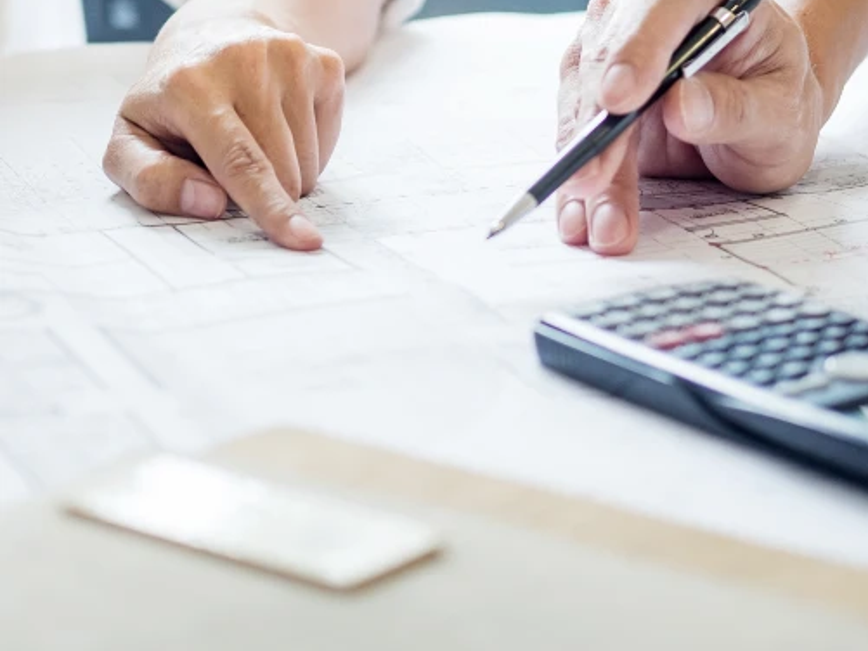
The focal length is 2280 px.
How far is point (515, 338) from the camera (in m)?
0.631
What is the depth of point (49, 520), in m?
0.501
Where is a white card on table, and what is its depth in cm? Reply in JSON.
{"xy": [255, 520], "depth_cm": 49.5}
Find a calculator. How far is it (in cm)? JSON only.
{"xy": [837, 390], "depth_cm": 56.0}
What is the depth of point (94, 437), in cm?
56.2
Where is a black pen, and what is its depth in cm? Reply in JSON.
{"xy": [617, 123], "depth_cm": 73.3}
